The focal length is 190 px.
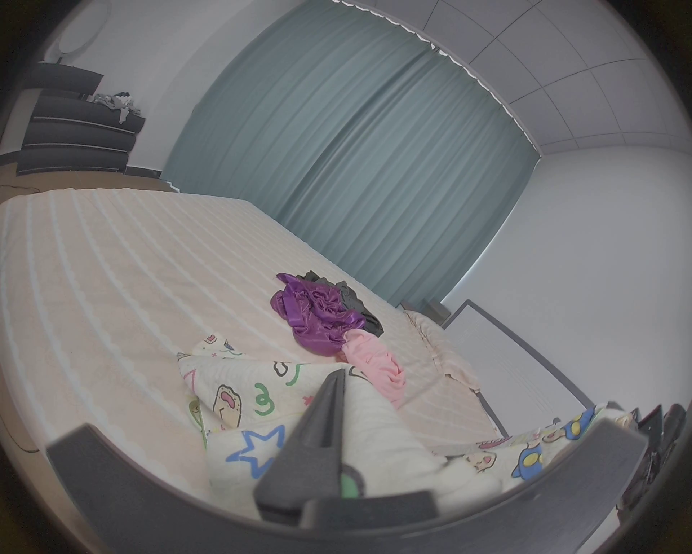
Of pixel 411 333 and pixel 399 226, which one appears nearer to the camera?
pixel 411 333

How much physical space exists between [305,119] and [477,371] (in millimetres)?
2355

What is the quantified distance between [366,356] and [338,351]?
0.076 meters

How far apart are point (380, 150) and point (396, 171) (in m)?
0.223

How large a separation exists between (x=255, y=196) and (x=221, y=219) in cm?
97.5

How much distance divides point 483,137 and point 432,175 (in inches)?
30.76

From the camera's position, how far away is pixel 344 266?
1.682m

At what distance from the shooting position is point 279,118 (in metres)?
1.295

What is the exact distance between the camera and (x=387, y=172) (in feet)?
4.713

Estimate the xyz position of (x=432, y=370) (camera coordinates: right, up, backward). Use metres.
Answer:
(0.424, -0.455, -0.796)

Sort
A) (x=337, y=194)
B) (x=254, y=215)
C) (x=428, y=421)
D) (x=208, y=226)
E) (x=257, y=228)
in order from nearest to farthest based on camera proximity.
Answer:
(x=428, y=421), (x=208, y=226), (x=257, y=228), (x=254, y=215), (x=337, y=194)

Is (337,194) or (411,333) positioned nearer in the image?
(411,333)

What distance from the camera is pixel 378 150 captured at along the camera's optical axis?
137.9 cm

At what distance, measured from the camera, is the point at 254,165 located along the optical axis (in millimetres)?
1425

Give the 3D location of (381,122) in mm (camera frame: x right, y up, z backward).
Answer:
(312, 1319, -1300)

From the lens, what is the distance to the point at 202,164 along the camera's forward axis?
1.395m

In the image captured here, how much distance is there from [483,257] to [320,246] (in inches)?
63.25

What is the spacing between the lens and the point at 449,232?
1.605 m

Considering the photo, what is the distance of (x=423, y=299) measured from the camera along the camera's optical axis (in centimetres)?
186.0

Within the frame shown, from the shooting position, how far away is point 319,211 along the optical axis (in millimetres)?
1531

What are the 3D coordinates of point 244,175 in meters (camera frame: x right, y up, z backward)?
(-0.915, 0.923, -1.449)

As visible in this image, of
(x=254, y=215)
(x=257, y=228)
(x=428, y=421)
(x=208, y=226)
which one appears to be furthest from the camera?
(x=254, y=215)

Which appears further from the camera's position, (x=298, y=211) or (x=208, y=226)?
(x=298, y=211)
